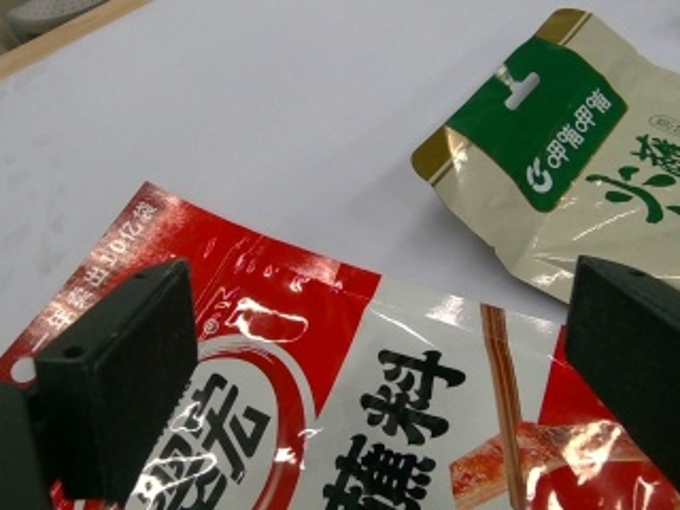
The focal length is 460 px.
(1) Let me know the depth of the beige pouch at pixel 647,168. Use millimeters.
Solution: 165
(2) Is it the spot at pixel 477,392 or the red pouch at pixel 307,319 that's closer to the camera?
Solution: spot at pixel 477,392
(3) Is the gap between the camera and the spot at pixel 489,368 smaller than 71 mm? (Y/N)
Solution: N.
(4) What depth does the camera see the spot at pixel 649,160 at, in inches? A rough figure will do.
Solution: 7
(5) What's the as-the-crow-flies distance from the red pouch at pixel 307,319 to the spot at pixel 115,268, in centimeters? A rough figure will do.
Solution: 7
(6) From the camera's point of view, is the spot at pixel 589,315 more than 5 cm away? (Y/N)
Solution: Y.
